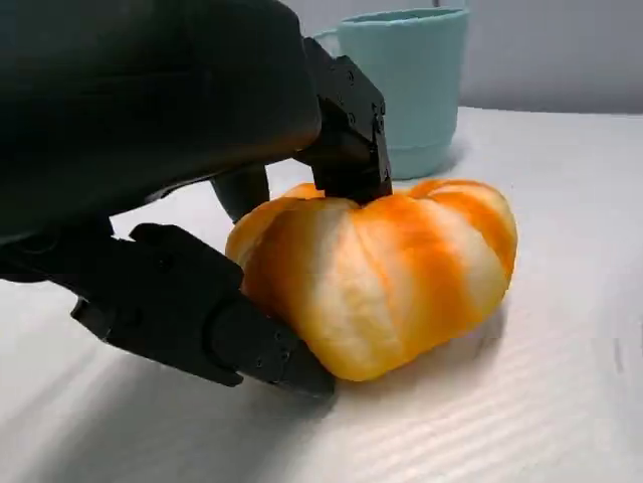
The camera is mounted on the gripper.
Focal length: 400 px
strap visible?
no
Camera-to-point at (x=471, y=84) range (centimetres)?
I'd estimate 38.7 cm.
distance camera the mug
Measure in centimetres. Don't guess: give 'can't see it' if it isn't shown.
It's 22.2 cm away.
Estimate how far the point at (x=551, y=58) lies from the point at (x=181, y=423) in the physical scene. Measure in centimetres.
roughly 39.4 cm
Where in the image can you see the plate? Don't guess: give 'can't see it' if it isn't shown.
can't see it
i need the depth for the bread at (x=391, y=272)
Measure in centimetres. Don't guess: give 'can't see it' if it isn't shown.
It's roughly 11.3 cm from the lens.
